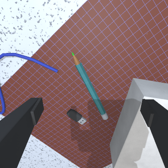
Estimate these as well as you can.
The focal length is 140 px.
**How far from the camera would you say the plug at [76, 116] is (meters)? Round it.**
0.25m

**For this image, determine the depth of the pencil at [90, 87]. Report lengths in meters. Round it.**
0.22m

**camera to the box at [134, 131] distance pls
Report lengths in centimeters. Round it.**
20cm

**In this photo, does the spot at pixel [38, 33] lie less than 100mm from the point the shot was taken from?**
no

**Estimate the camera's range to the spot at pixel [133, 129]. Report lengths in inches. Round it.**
8in

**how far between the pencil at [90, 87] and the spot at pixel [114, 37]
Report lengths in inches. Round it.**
3in

